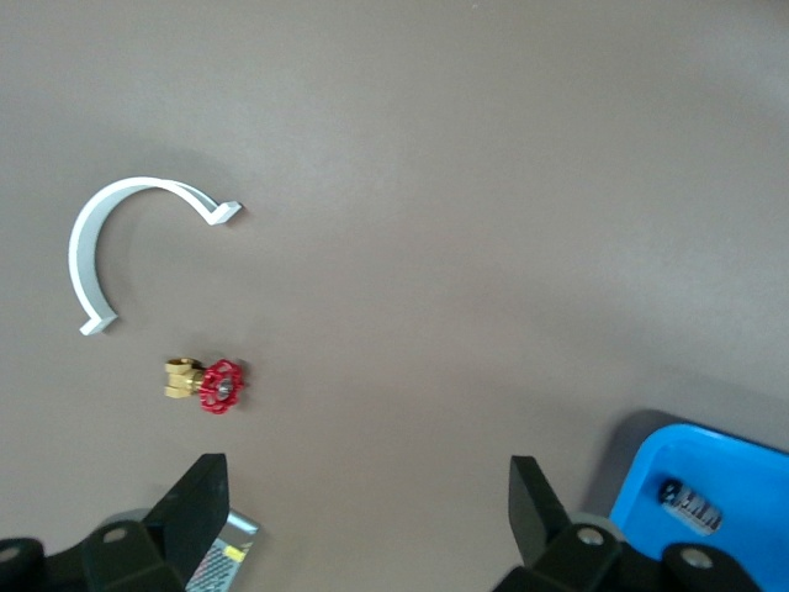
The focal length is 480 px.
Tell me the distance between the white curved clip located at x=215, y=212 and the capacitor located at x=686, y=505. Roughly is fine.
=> The distance is about 20 inches.
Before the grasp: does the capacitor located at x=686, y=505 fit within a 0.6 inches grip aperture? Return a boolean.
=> False
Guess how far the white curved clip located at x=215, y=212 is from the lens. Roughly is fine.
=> I'd estimate 17 inches.
